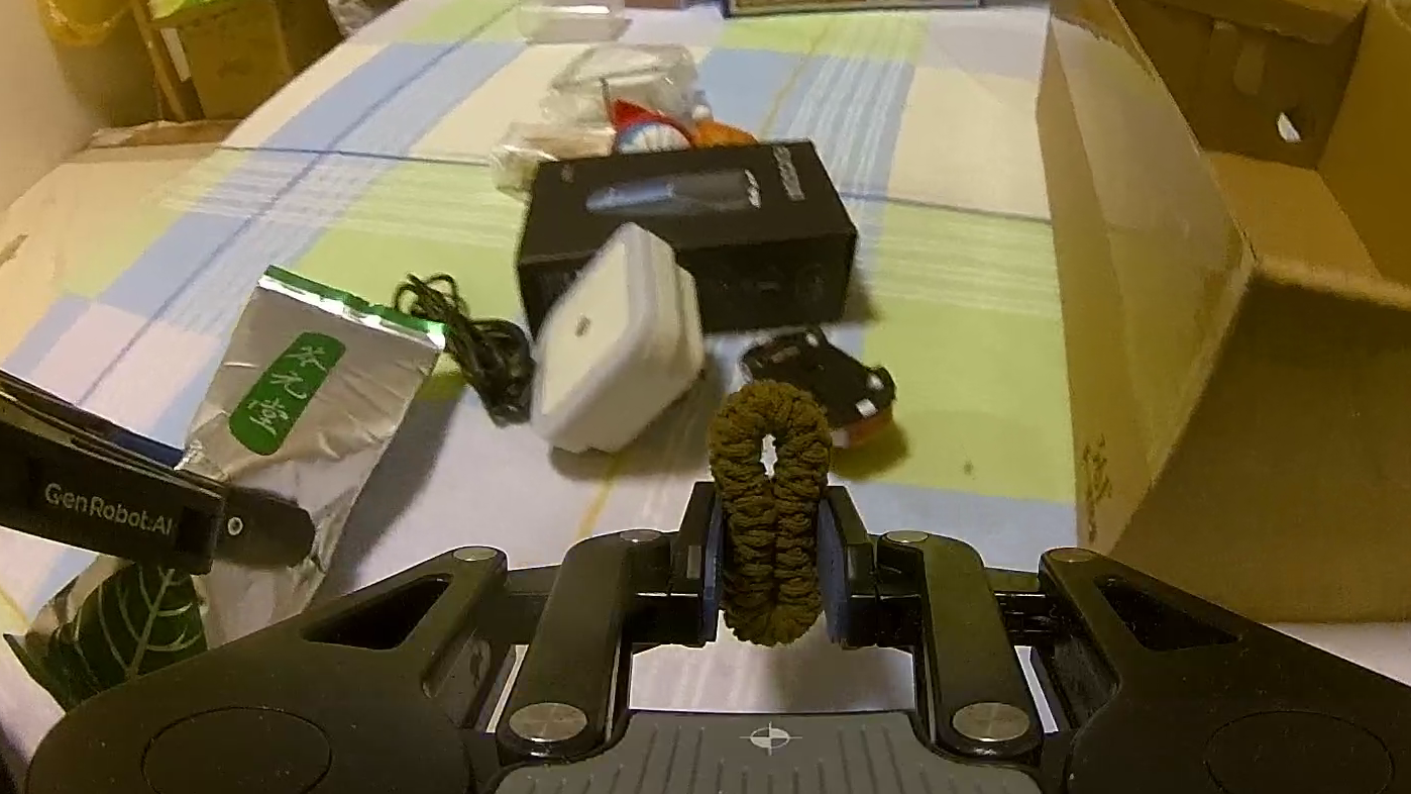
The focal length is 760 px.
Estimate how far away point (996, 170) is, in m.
0.390
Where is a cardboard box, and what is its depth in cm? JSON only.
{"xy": [1237, 169], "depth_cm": 39.4}
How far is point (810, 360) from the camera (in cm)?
25.9
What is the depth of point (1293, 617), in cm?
18.4
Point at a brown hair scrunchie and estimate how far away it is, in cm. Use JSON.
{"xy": [772, 579], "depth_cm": 12.0}
